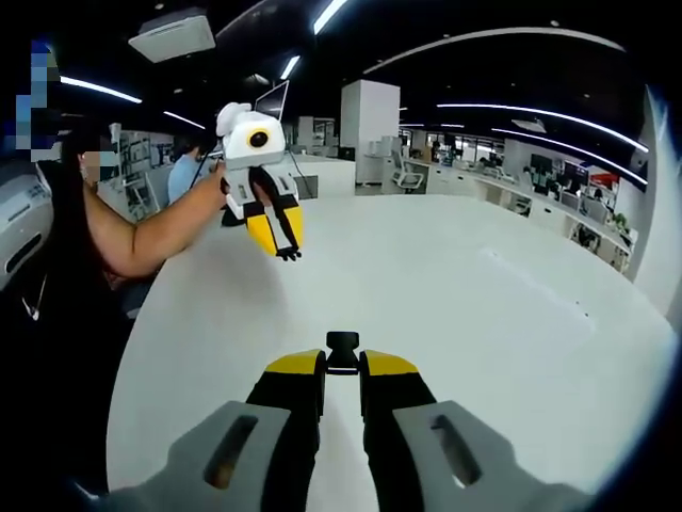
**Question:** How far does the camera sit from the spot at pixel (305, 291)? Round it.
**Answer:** Roughly 29 cm.

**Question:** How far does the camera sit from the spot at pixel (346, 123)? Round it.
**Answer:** Roughly 453 cm.

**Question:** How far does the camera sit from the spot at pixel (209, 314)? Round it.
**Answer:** Roughly 23 cm.

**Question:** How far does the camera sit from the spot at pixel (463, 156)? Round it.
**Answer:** Roughly 470 cm.

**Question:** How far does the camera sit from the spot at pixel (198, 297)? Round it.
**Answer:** Roughly 25 cm.

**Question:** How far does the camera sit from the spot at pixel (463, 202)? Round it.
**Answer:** Roughly 80 cm.

